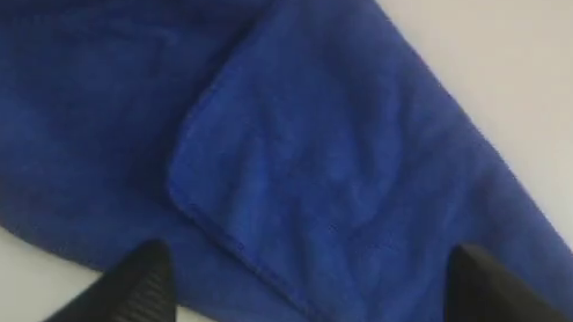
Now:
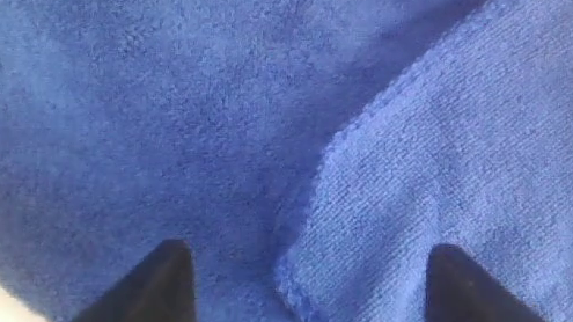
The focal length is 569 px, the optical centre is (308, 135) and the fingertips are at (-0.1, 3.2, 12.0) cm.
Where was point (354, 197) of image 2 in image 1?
[214, 148]
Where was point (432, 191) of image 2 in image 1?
[258, 134]
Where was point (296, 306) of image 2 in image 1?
[194, 217]
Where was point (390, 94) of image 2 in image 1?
[215, 87]
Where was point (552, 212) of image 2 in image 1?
[333, 128]
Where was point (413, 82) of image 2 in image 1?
[230, 77]
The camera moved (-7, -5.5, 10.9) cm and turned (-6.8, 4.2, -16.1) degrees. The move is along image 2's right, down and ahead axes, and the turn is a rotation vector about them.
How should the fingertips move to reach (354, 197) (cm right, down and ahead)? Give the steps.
Match in image 1: (214, 148)
Lens distortion: small
Corrected for the turn = (214, 148) rotated by (6.8, -4.2, 16.1) degrees = (180, 48)
Shift in x = 180 - 354 = -174 px
Pixels from centre = 180 - 308 = -128 px
Depth = (focal length * move right - pixels from centre * move ahead) / shift = (569 * (-7) - (-128) * 10.9) / (-174) = (-3983 - (-1395.2)) / (-174) = -2587.8 / (-174) = 14.9 cm
Right of the camera = (x - centre x) * depth / focal length = (354 - 308) * 14.9 / 569 = 1.2 cm
Down from the camera = (y - centre y) * depth / focal length = (197 - 135) * 14.9 / 569 = 1.6 cm
Offset = (right, down, depth) - fingertips = (1.2, 1.6, 14.9) - (-0.1, 3.2, 12.0) = (1.3, -1.6, 2.9) cm
Would closing now pinch that exact spot? no
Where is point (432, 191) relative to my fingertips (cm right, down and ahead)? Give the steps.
Match in image 1: (258, 134)
Lens distortion: small
Corrected for the turn = (258, 134) rotated by (6.8, -4.2, 16.1) degrees = (227, 47)
Shift in x = 227 - 432 = -205 px
Pixels from centre = 227 - 308 = -81 px
Depth = (focal length * move right - pixels from centre * move ahead) / shift = (569 * (-7) - (-81) * 10.9) / (-205) = (-3983 - (-882.9)) / (-205) = -3100.1 / (-205) = 15.1 cm
Right of the camera = (x - centre x) * depth / focal length = (432 - 308) * 15.1 / 569 = 3.3 cm
Down from the camera = (y - centre y) * depth / focal length = (191 - 135) * 15.1 / 569 = 1.5 cm
Offset = (right, down, depth) - fingertips = (3.3, 1.5, 15.1) - (-0.1, 3.2, 12.0) = (3.4, -1.7, 3.1) cm
Would closing now pinch that exact spot? no
